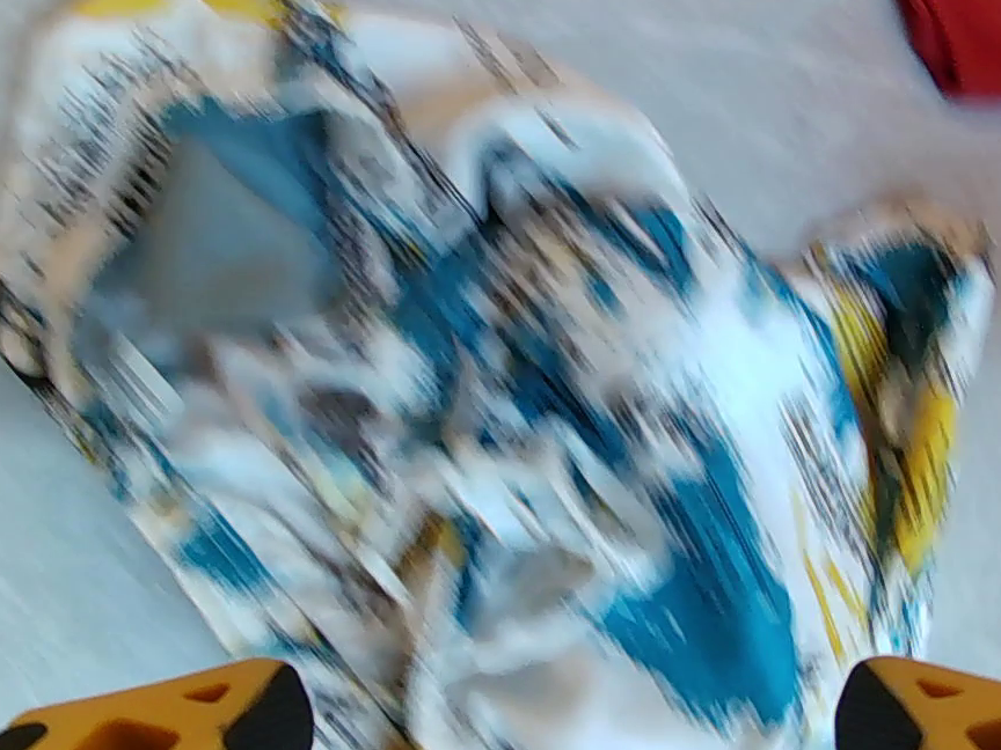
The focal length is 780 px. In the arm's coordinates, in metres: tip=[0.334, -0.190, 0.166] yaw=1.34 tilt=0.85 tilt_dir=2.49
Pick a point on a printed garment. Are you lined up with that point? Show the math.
Printed garment: at (570, 487)
Where the gripper would land if lowered vertically: (315, 582)
Offset right in the picture ~ 0.064 m
Offset up in the picture ~ 0.029 m
Picture right, in the arm's axes = (cos(yaw), sin(yaw)) = (cos(1.34), sin(1.34)) = (0.229, 0.973)
Picture up, in the arm's axes = (-sin(yaw), cos(yaw)) = (-0.973, 0.229)
Move = offset right * picture right + offset up * picture up = 0.064 * (0.229, 0.973) + 0.029 * (-0.973, 0.229) = (-0.014, 0.069) m
Goal = tip + move = (0.334, -0.190) + (-0.014, 0.069) = (0.320, -0.121) m
Length of the move = sqrt((-0.014)**2 + 0.069**2) = 0.070 m
Lined up (within 0.02 m)? 0.070 >= 0.02, so no
